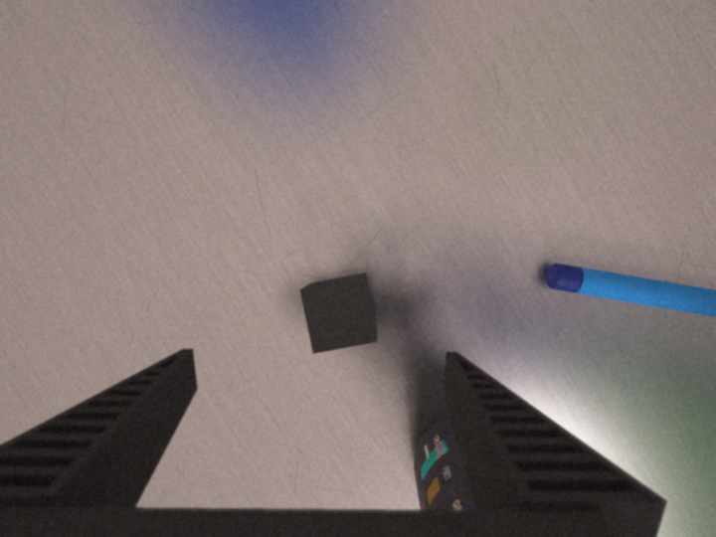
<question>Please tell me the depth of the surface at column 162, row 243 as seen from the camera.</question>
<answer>about 224 millimetres</answer>
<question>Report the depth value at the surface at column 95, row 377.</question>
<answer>about 231 millimetres</answer>
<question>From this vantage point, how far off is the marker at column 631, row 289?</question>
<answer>about 203 millimetres</answer>
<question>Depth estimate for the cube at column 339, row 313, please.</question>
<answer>about 193 millimetres</answer>
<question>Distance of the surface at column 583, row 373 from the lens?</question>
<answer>about 220 millimetres</answer>
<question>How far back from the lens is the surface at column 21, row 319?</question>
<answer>about 230 millimetres</answer>
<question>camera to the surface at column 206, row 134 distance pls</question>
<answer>about 219 millimetres</answer>
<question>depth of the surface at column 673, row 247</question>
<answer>about 214 millimetres</answer>
